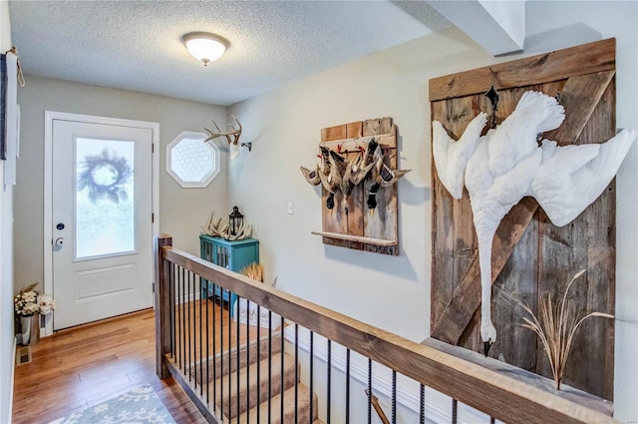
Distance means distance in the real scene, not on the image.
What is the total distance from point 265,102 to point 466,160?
7.90ft

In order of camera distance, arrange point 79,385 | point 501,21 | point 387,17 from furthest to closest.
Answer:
1. point 79,385
2. point 387,17
3. point 501,21

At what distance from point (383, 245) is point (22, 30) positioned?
2741 millimetres

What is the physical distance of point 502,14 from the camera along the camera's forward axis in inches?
62.5

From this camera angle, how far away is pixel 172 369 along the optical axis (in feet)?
7.72

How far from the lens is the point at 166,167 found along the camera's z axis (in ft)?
12.6

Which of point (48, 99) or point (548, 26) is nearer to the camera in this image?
point (548, 26)

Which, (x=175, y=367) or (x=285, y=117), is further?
(x=285, y=117)

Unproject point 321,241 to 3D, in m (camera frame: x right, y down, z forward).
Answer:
(0.02, 0.26, 3.01)

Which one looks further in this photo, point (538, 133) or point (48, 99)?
point (48, 99)

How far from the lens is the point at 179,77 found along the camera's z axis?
122 inches

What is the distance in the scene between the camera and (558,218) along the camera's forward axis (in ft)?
5.26

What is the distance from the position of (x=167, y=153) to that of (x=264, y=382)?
2639mm

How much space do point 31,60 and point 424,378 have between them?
3496 mm

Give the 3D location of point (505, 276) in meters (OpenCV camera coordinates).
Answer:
(1.02, 0.35, 1.86)

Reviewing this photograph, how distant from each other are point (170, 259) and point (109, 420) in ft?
3.26

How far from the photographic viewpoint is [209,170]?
13.9 feet

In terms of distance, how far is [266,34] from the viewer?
224 centimetres

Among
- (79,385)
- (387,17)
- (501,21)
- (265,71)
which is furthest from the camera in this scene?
(265,71)

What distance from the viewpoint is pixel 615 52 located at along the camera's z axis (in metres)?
1.51

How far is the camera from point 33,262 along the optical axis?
311 centimetres

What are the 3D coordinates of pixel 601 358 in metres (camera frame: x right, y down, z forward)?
(1.30, 0.67, 1.57)

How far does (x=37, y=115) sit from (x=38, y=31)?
1186 millimetres
